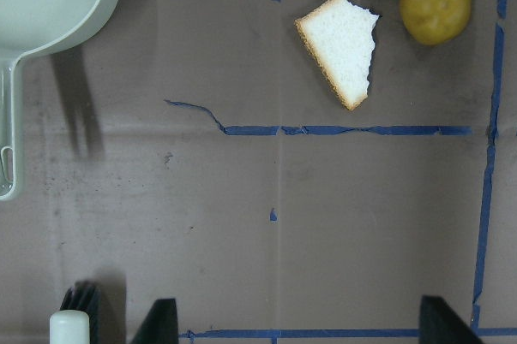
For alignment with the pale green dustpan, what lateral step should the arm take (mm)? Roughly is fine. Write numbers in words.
left by two hundred thirty-five millimetres
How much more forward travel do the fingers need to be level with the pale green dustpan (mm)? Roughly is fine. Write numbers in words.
two hundred seventy-two millimetres
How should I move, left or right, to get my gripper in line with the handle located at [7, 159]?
left
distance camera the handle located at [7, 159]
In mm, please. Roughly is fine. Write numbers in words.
three hundred seventy-two millimetres
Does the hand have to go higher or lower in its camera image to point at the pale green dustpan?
up
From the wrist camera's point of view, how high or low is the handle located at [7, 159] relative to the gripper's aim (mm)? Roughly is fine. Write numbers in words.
up by thirty-eight millimetres
